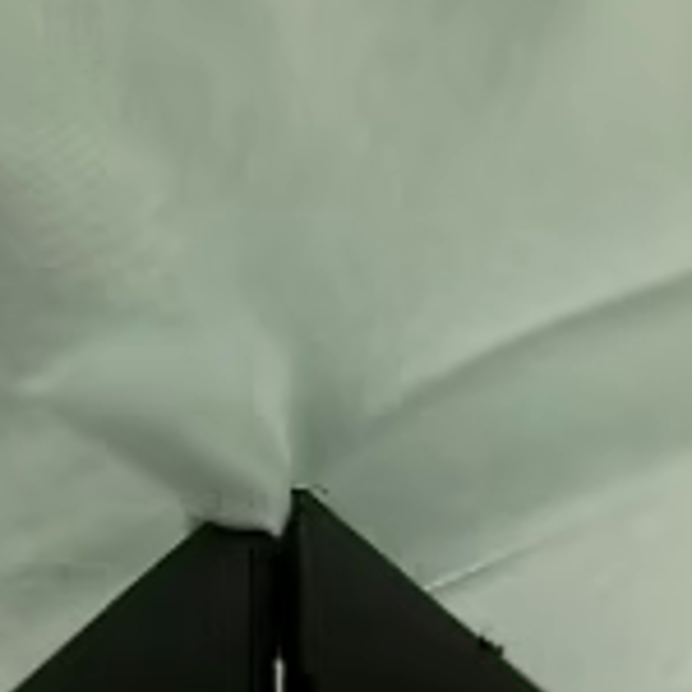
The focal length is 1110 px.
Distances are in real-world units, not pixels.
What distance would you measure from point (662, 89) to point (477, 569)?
130mm

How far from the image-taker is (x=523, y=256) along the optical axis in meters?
0.248

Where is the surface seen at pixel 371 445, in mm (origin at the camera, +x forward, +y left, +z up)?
(252, -6, -23)

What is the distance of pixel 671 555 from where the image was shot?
1.107 ft

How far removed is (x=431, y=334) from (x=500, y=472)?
2.10 inches

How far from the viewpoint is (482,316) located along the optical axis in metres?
0.248

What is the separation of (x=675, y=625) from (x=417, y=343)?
0.563 ft

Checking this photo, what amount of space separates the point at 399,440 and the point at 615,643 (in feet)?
0.444

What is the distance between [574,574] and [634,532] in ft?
0.071

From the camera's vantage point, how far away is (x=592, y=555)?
0.317m

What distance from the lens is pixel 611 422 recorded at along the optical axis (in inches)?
11.51

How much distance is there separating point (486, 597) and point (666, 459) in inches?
2.50

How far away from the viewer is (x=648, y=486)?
0.314 meters

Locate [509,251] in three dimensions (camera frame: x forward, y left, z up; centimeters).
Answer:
(24.5, -3.6, 2.1)

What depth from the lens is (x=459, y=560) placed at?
0.288 metres

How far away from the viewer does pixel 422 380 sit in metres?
0.247

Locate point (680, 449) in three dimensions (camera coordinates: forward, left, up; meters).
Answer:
(0.313, -0.093, -0.029)

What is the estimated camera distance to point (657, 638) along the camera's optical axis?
357 millimetres
